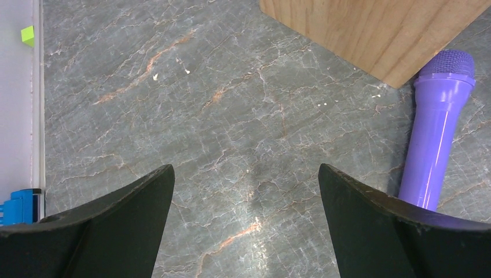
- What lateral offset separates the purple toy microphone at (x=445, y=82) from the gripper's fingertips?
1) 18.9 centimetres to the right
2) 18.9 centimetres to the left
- 1)
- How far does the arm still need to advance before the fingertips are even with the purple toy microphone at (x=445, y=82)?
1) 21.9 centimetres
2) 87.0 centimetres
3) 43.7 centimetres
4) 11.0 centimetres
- 4)
